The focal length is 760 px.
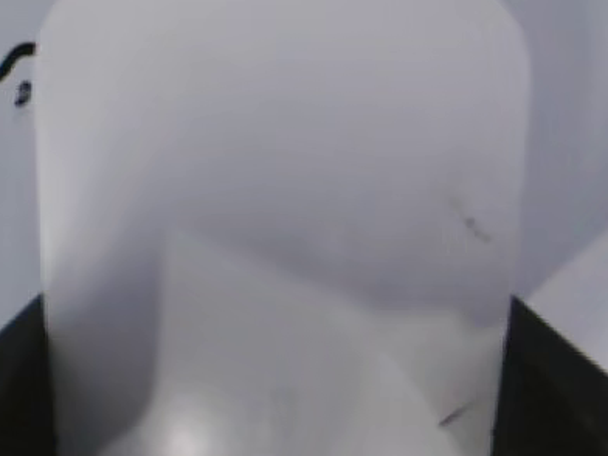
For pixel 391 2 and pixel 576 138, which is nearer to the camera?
pixel 391 2

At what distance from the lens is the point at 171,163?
0.094 m

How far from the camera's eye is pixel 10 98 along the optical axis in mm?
121

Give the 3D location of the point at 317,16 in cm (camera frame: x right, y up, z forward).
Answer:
(0.2, 2.6, 9.1)

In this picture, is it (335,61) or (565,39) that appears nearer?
(335,61)

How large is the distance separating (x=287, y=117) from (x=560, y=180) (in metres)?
0.054

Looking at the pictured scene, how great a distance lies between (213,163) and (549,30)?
57 mm

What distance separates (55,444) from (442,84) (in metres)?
0.070

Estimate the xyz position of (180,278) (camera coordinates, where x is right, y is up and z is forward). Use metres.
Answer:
(-0.016, -0.006, 0.098)

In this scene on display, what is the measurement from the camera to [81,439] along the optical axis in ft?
0.345

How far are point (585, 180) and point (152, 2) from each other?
75mm

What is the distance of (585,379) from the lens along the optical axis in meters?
0.091

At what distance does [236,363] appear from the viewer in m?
0.101

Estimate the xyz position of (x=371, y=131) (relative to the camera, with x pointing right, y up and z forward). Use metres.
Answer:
(0.008, 0.012, 0.094)

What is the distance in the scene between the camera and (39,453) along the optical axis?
0.324ft

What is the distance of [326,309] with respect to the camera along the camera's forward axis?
9.9 cm

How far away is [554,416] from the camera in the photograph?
89 millimetres

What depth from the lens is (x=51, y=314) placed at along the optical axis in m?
0.100

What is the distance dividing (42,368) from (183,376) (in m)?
0.018

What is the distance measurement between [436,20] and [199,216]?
3.8 centimetres
